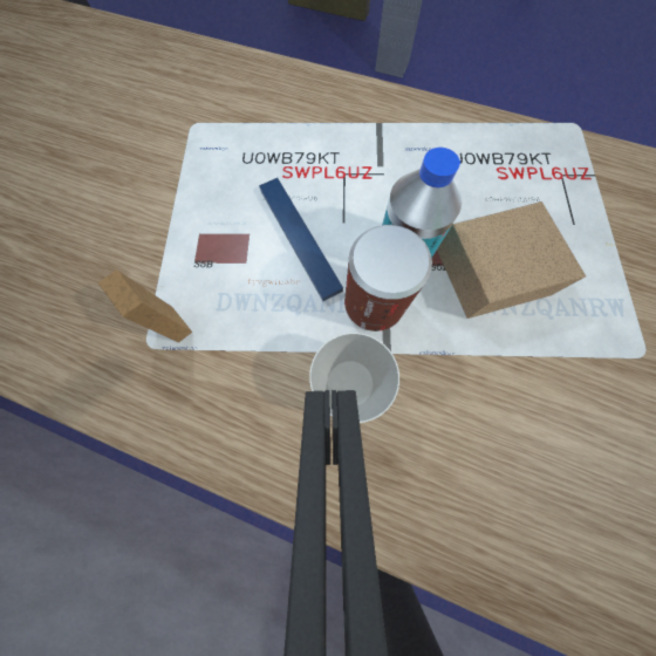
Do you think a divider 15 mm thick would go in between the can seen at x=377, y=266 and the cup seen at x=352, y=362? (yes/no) yes
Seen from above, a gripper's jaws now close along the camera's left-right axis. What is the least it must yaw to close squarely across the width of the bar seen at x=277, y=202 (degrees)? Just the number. 24
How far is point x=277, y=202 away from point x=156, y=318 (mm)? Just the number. 216
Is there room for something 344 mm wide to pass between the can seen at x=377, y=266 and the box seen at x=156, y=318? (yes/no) no
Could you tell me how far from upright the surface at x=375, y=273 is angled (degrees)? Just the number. 90
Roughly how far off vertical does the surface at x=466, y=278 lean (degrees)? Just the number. 0
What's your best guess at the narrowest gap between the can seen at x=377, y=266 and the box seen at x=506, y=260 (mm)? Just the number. 65
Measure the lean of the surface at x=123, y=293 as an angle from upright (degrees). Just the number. 89
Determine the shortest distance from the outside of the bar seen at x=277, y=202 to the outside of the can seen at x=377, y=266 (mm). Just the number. 5
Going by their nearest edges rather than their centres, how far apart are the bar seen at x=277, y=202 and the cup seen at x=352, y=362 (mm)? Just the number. 72
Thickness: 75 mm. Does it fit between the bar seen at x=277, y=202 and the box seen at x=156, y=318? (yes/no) yes
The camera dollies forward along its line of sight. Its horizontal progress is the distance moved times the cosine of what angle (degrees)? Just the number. 73
